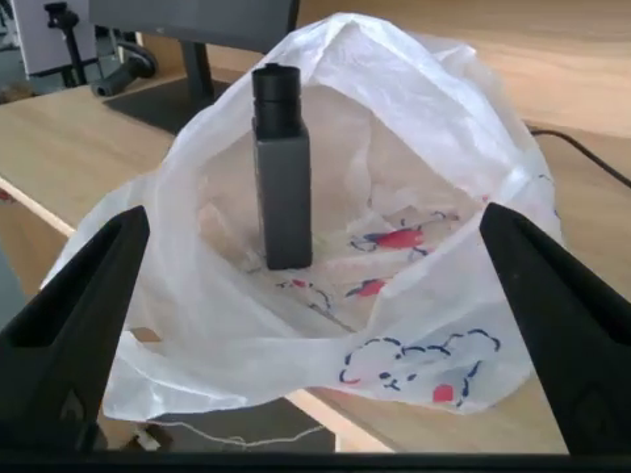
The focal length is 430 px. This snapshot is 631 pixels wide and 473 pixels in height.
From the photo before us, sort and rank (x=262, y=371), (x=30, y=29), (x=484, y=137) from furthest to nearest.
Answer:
(x=30, y=29)
(x=484, y=137)
(x=262, y=371)

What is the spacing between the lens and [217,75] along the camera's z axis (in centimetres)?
76.1

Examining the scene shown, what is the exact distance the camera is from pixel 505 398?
232mm

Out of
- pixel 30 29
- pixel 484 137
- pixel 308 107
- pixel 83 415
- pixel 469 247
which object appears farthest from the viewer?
pixel 30 29

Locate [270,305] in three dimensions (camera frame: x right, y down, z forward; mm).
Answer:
(-29, 44, 270)

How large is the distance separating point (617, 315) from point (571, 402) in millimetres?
19

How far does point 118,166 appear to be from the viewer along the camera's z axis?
0.493 metres

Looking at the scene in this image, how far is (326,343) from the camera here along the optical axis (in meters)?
0.210

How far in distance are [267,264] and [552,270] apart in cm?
23.9

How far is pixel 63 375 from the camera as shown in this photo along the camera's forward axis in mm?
71

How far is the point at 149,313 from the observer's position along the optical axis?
9.22 inches

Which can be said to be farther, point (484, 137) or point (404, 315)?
point (484, 137)

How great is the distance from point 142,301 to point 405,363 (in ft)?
0.482

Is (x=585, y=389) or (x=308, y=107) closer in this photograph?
(x=585, y=389)

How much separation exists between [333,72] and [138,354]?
10.64 inches

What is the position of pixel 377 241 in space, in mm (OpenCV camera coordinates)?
(49, 4, 349)

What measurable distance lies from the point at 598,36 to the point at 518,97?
4.01 inches

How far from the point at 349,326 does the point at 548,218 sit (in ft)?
0.428

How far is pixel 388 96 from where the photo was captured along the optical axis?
1.118 feet

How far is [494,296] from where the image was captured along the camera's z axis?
236 mm

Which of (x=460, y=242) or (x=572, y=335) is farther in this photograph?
(x=460, y=242)

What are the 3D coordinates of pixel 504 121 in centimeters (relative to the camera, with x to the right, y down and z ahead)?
(13.5, -8.3, 31.9)

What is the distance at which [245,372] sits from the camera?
0.649 feet
